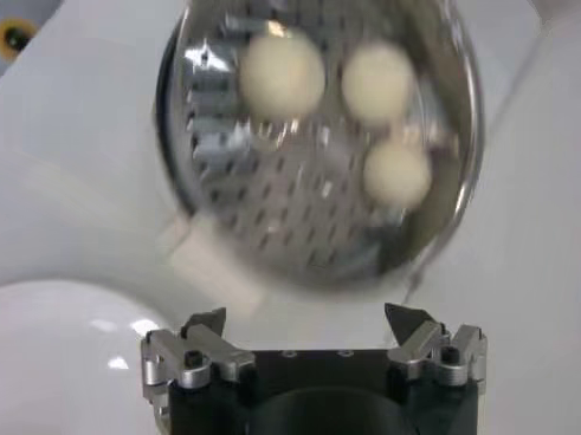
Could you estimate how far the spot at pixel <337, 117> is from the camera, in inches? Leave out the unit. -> 15.3
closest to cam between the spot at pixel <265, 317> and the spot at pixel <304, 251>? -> spot at pixel <304, 251>
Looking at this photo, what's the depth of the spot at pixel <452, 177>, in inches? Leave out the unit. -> 15.7
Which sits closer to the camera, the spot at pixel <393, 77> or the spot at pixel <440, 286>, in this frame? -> spot at pixel <393, 77>
